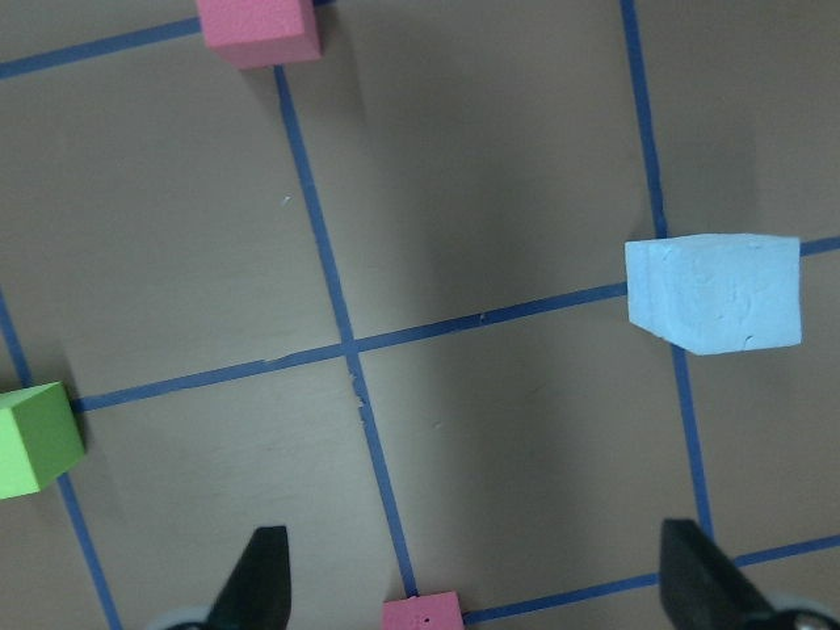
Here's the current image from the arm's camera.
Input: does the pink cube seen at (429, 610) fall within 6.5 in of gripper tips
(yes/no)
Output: no
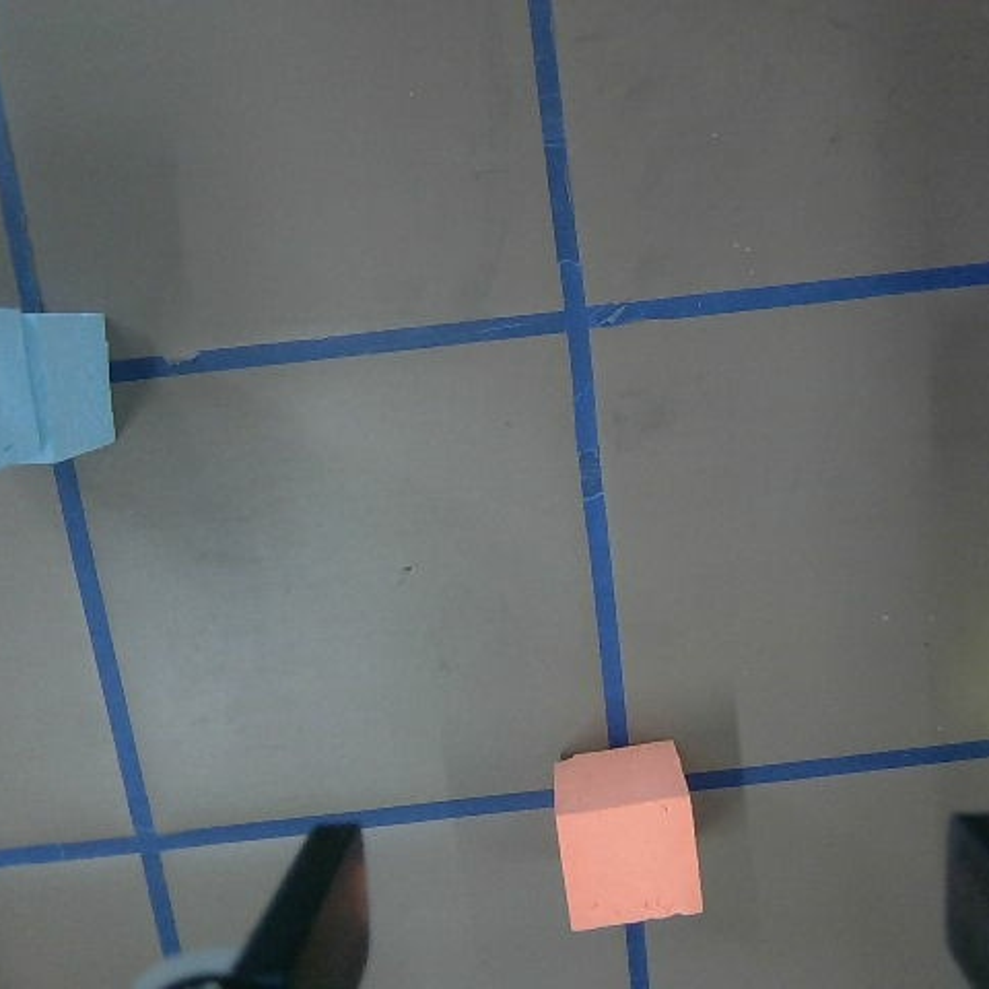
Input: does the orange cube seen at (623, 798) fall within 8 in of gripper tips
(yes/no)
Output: no
